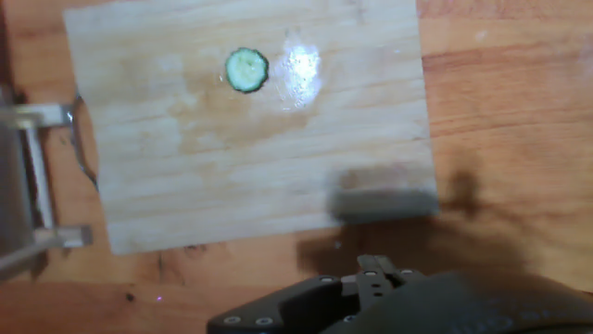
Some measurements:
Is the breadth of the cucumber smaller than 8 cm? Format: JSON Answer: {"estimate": true}
